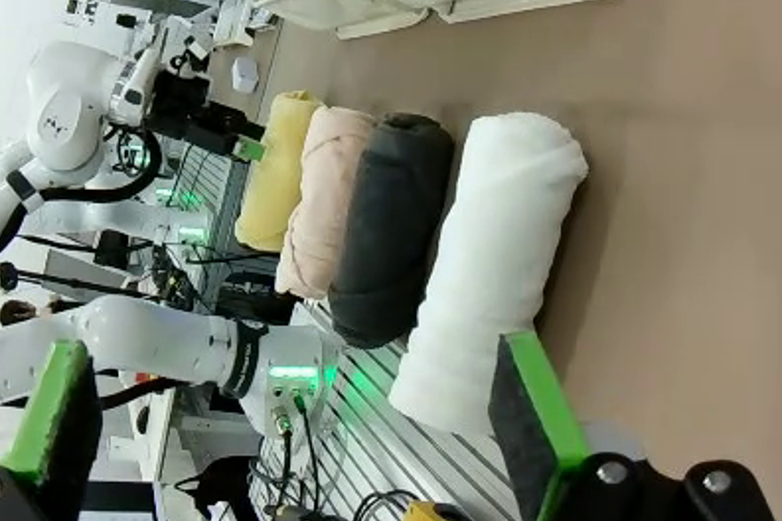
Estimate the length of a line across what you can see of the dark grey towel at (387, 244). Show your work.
Actual size ≈ 20.6 cm
Endpoints: (364, 346), (417, 117)
Apparent size = √((417 − 364)² + (346 − 117)²) = 235 px
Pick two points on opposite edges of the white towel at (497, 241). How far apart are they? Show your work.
Actual size ≈ 20.8 cm
Endpoints: (436, 427), (539, 118)
Apparent size = √((539 − 436)² + (427 − 118)²) = 326 px
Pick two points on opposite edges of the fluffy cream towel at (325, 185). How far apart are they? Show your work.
Actual size ≈ 20.8 cm
Endpoints: (297, 294), (346, 108)
Apparent size = √((346 − 297)² + (294 − 108)²) = 192 px
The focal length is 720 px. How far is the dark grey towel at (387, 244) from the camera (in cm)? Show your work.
Distance = focal length × actual size / apparent size = 720 × 20.6 / 235 = 63.1 cm
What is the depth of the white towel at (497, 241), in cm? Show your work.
Distance = focal length × actual size / apparent size = 720 × 20.8 / 326 = 45.9 cm
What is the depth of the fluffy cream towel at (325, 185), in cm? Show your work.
Distance = focal length × actual size / apparent size = 720 × 20.8 / 192 = 78.0 cm
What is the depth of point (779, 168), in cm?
31.6
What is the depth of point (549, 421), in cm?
10.5
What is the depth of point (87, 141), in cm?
90.1
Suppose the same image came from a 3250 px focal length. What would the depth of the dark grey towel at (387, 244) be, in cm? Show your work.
Distance = focal length × actual size / apparent size = 3250 × 20.6 / 235 = 284.9 cm
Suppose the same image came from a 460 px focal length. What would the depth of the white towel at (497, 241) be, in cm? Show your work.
Distance = focal length × actual size / apparent size = 460 × 20.8 / 326 = 29.3 cm
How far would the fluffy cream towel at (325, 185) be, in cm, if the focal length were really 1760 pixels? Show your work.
Distance = focal length × actual size / apparent size = 1760 × 20.8 / 192 = 190.7 cm
